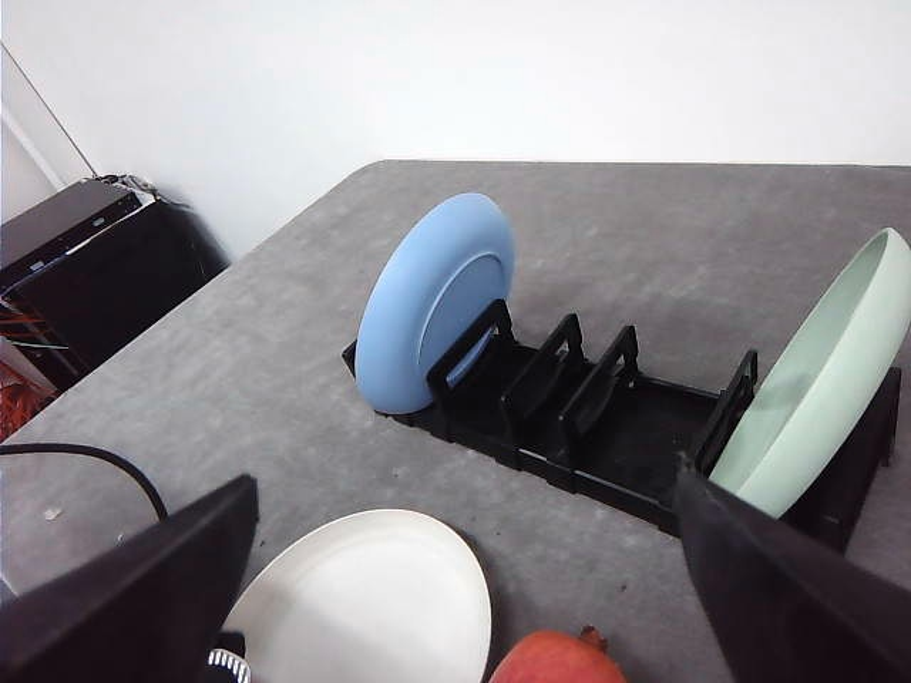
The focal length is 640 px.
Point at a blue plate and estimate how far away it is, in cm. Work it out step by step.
Pixel: (450, 266)
Endpoints: (363, 395), (497, 208)
Size in the image = √((497 − 363)² + (395 − 208)²) = 230 px
Real size ≈ 18.3 cm
Distance from the camera = focal length × real size / size in the image = 640 × 18.3 / 230 = 50.9 cm
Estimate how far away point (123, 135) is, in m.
1.661
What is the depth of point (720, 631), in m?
0.107
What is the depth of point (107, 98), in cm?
156.8
